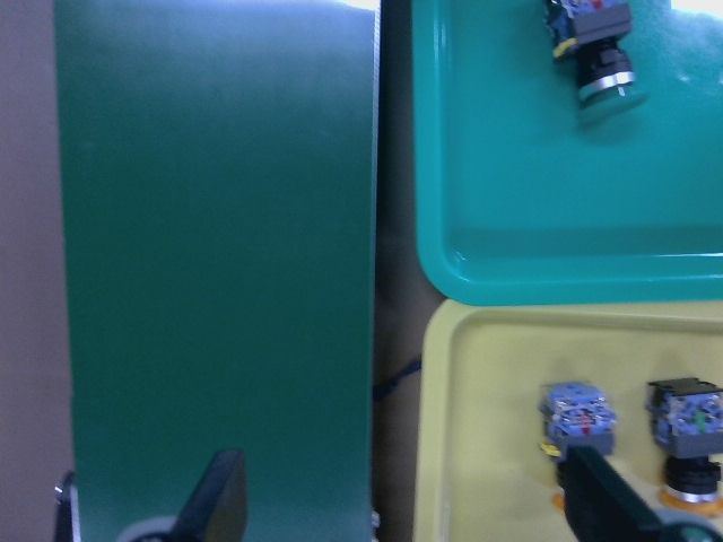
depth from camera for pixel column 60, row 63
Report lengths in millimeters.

About 239 millimeters

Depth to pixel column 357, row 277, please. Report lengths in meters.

About 0.251 meters

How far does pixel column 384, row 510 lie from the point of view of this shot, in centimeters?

About 34.0 centimeters

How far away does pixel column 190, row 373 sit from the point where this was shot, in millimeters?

About 257 millimeters

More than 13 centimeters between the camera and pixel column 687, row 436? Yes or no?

Yes

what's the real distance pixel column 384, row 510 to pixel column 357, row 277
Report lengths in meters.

About 0.179 meters

